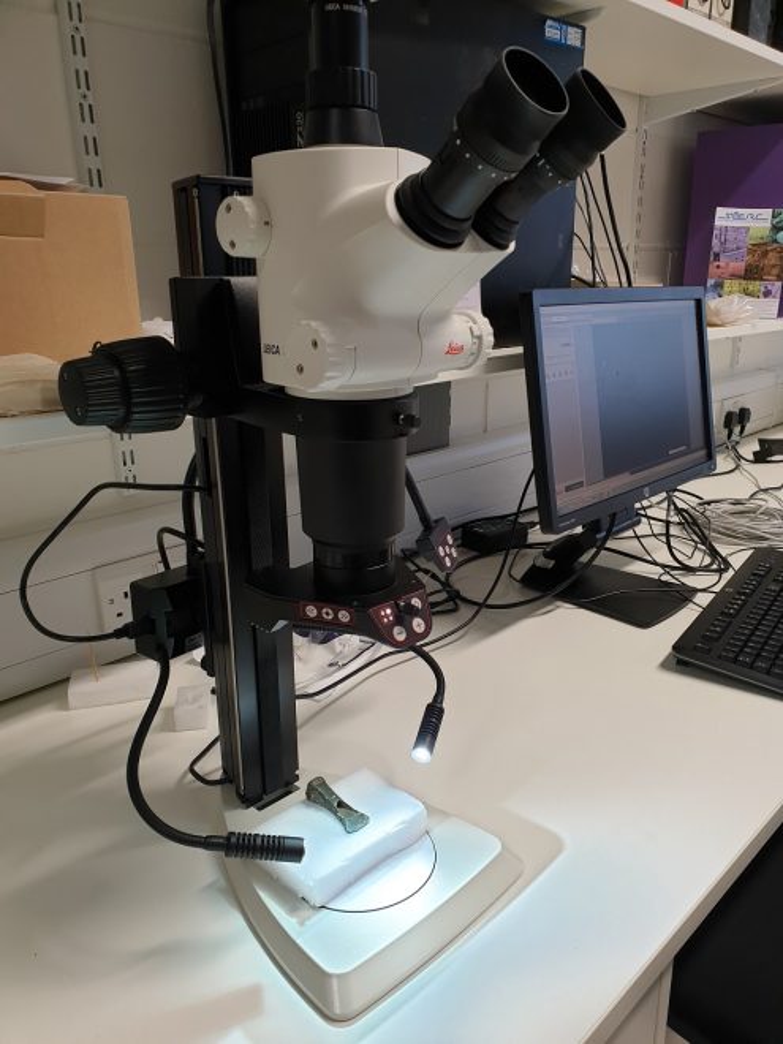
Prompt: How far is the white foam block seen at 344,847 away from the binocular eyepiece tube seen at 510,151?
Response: As the crow flies, the white foam block seen at 344,847 to the binocular eyepiece tube seen at 510,151 is 54.3 cm.

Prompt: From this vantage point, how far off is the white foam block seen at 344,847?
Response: The white foam block seen at 344,847 is at a depth of 80.6 cm.

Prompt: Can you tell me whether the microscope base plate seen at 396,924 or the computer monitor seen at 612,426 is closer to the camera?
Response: In this photo, of the microscope base plate seen at 396,924 and the computer monitor seen at 612,426, the one closer to the camera is the microscope base plate.

